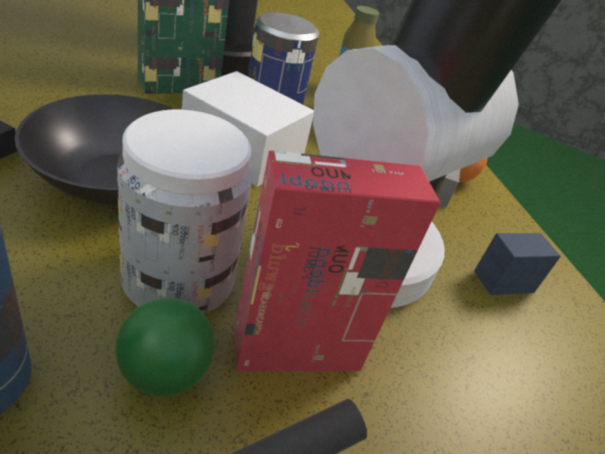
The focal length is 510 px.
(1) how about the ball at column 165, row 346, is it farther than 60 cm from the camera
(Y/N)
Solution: N
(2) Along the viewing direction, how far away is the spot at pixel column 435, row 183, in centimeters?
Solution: 38.3 cm
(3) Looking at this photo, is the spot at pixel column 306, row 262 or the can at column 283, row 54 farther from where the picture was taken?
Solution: the can at column 283, row 54
